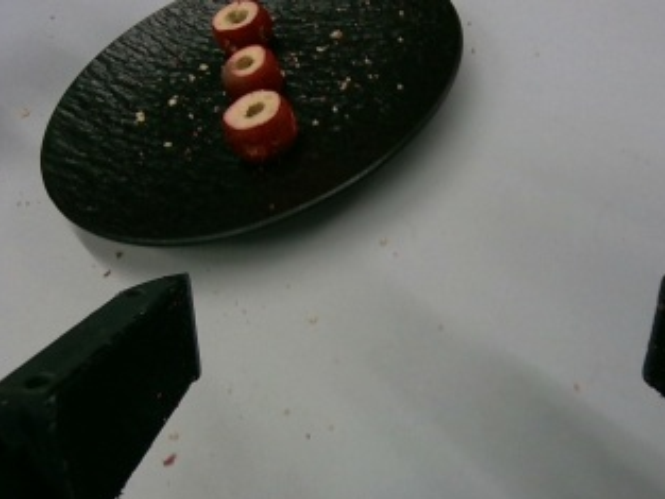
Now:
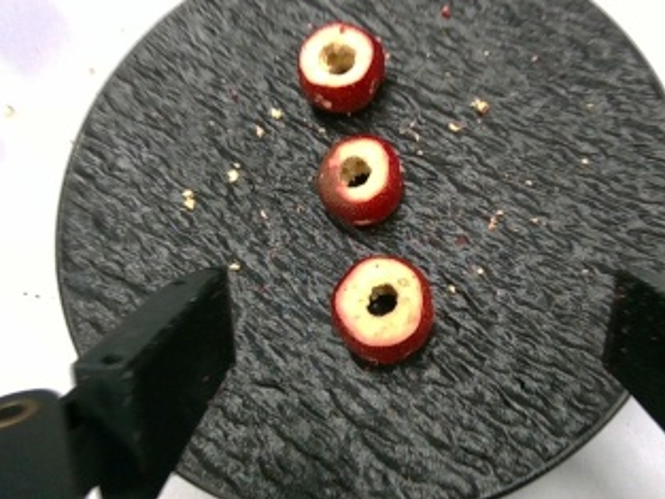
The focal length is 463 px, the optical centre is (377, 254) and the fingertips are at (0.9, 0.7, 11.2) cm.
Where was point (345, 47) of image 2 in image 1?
[242, 11]
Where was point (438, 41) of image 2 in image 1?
[310, 12]
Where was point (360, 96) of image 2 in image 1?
[253, 37]
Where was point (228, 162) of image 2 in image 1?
[169, 95]
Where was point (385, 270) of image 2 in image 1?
[257, 96]
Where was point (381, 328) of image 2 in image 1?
[251, 121]
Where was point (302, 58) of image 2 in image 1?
[214, 21]
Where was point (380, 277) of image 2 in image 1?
[254, 99]
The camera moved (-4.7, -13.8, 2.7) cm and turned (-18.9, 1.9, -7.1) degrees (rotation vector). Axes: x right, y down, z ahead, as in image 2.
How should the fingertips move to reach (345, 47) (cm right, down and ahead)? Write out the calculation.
Match in image 1: (242, 11)
Lens distortion: small
Without the rotation = (242, 11) rotated by (18.9, -1.9, 7.1) degrees = (234, -264)
Shift in y = -264 − 47 = -311 px
Pixels from centre = -264 − 254 = -518 px
Depth = (focal length × move down − pixels from centre × move ahead) / shift = (463 × (-13.8) − (-518) × 2.7) / (-311) = (-6389.4 − (-1398.6)) / (-311) = -4990.8 / (-311) = 16.0 cm
Right of the camera = (x − centre x) × depth / focal length = (345 − 377) × 16.0 / 463 = -1.1 cm
Down from the camera = (y − centre y) × depth / focal length = (47 − 254) × 16.0 / 463 = -7.2 cm
From the fingertips = (right, down, depth) − fingertips = (-1.1, -7.2, 16.0) − (0.9, 0.7, 11.2) = (-2.0, -7.9, 4.8) cm
Would closing now pinch that exact spot? no
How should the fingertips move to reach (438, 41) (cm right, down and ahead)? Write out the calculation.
Match in image 1: (310, 12)
Lens distortion: small
Without the rotation = (310, 12) rotated by (18.9, -1.9, 7.1) degrees = (323, -246)
Shift in y = -246 − 41 = -287 px
Pixels from centre = -246 − 254 = -500 px
Depth = (focal length × move down − pixels from centre × move ahead) / shift = (463 × (-13.8) − (-500) × 2.7) / (-287) = (-6389.4 − (-1350)) / (-287) = -5039.4 / (-287) = 17.6 cm
Right of the camera = (x − centre x) × depth / focal length = (438 − 377) × 17.6 / 463 = 2.3 cm
Down from the camera = (y − centre y) × depth / focal length = (41 − 254) × 17.6 / 463 = -8.1 cm
From the fingertips = (right, down, depth) − fingertips = (2.3, -8.1, 17.6) − (0.9, 0.7, 11.2) = (1.4, -8.8, 6.4) cm
Would closing now pinch that exact spot? no
